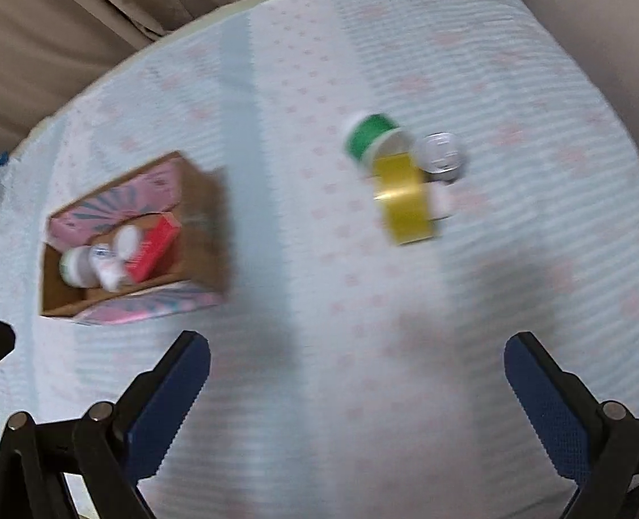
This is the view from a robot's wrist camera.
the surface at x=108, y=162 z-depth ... 582 mm
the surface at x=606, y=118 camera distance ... 332 mm
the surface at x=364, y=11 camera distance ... 504 mm
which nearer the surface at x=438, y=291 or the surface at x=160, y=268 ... the surface at x=438, y=291
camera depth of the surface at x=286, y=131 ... 472 mm
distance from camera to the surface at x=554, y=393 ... 69 mm
